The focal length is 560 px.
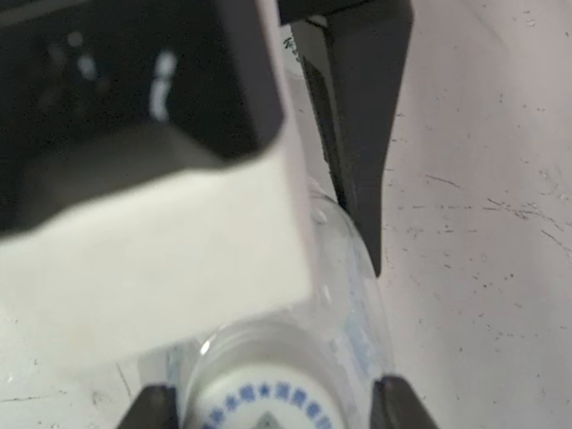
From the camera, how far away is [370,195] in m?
0.150

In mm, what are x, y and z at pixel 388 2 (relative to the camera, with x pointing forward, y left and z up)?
(115, -22, 43)

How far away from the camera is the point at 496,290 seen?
0.327m

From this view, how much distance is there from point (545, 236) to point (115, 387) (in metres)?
0.244

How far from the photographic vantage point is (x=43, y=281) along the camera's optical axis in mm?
53

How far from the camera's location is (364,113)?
5.21 inches

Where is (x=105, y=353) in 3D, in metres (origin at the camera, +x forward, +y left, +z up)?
(0.061, 0.019, -0.013)

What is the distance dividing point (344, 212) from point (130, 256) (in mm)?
108

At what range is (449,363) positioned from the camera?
32.5 centimetres

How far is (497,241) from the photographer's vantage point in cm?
32.5

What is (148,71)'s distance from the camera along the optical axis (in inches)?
1.57

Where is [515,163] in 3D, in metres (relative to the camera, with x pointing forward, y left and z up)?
(0.324, -0.131, 0.029)

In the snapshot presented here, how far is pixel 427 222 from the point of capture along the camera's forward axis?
318 millimetres

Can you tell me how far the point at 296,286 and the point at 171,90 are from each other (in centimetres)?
2.6

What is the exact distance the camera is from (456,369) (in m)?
0.326
